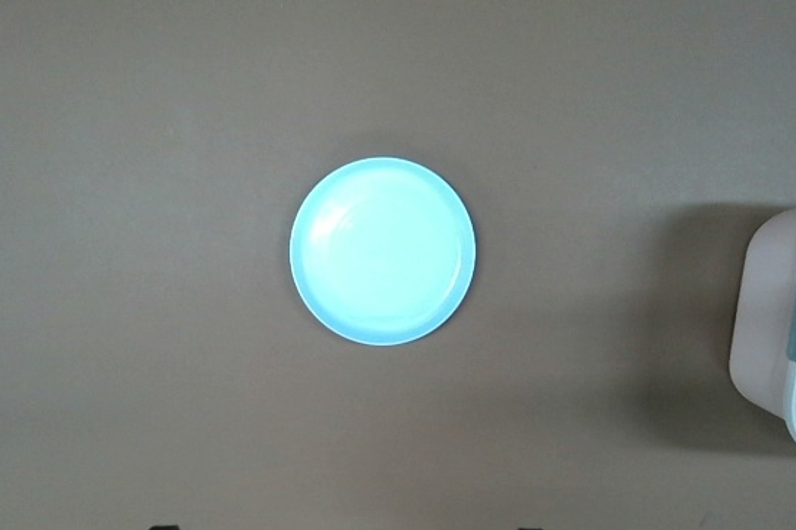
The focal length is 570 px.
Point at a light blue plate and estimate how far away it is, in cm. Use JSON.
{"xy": [384, 248], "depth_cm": 57.4}
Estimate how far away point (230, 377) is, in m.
0.610
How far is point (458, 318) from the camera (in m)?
0.590
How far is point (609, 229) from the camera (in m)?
0.569
